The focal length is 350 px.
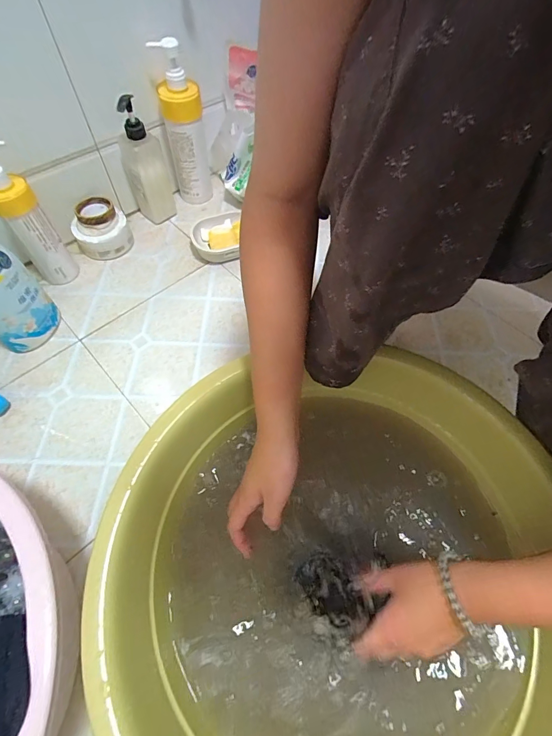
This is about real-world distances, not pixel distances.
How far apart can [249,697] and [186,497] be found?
0.630 ft

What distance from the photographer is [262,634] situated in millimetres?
352

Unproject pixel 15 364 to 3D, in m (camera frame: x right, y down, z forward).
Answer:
(-0.439, -0.007, 0.601)

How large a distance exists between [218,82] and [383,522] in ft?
3.747

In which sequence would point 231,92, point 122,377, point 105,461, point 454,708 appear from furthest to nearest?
1. point 231,92
2. point 122,377
3. point 105,461
4. point 454,708

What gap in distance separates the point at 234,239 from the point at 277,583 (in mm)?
627

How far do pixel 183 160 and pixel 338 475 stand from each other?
0.706 meters

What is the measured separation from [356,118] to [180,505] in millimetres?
395

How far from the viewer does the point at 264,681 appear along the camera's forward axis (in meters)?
0.334

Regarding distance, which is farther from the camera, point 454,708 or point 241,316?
point 241,316

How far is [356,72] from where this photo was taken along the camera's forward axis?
17.6 centimetres

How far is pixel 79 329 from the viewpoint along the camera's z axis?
63.5 cm

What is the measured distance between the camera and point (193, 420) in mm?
384

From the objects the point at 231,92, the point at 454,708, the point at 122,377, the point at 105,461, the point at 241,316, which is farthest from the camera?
the point at 231,92

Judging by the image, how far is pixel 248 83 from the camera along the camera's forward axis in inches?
29.99

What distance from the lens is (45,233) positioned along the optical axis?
1.979 feet

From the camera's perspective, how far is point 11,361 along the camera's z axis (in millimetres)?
604

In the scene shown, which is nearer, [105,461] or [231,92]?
[105,461]

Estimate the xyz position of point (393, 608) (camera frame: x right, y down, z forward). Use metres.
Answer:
(0.114, 0.231, 0.343)

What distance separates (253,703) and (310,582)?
0.363ft

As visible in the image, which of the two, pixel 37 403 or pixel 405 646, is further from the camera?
pixel 37 403

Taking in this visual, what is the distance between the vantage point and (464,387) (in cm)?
40.5

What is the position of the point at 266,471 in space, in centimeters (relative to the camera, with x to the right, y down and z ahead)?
(-0.9, 9.8, 33.7)
